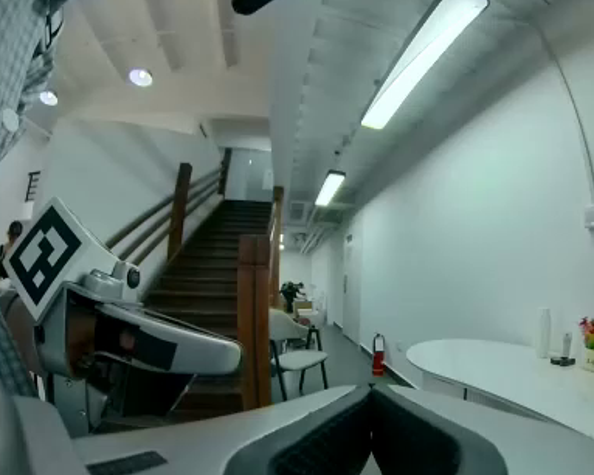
1. distance from camera to point 307,72?
around 1.67 m
2. Camera distance of point 197,93?
around 4.65 m
3. what depth is the counter @ 576,401 at
around 0.21 m
